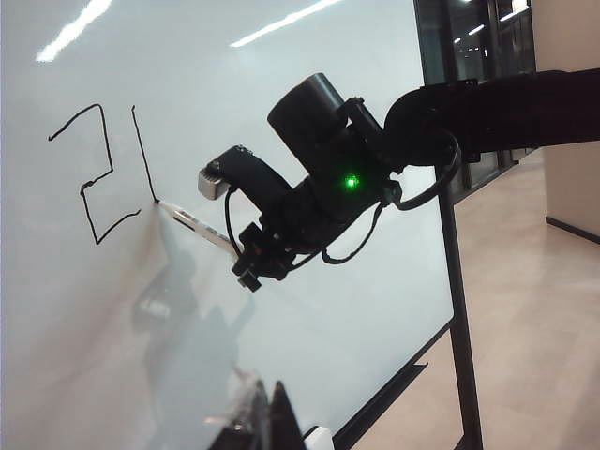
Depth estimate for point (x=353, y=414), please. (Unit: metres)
0.750
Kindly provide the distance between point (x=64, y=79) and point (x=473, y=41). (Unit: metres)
3.730
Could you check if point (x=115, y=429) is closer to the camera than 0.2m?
no
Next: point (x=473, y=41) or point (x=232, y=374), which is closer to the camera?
point (x=232, y=374)
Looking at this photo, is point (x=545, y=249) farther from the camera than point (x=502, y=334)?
yes
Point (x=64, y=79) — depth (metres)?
0.413
